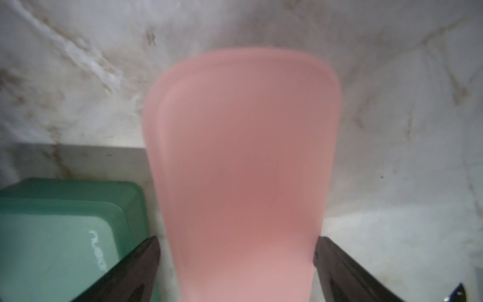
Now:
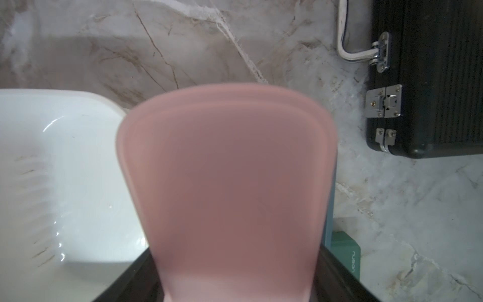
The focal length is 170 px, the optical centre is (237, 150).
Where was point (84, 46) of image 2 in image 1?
out of view
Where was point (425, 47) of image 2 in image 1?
out of view
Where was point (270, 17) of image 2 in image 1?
out of view
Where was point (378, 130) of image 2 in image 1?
out of view
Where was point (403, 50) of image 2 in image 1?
out of view
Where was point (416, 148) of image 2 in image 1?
out of view
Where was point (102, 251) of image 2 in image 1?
out of view
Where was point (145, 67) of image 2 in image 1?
out of view
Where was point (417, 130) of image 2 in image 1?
out of view
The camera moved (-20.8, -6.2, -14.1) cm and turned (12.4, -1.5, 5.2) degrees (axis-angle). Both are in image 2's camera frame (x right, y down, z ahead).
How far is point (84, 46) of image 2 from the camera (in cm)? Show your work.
Match in image 1: out of view, so can't triangulate
Depth ≈ 18.9 cm
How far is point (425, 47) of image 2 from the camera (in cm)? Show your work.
Match in image 1: out of view, so can't triangulate
Depth ≈ 14.3 cm
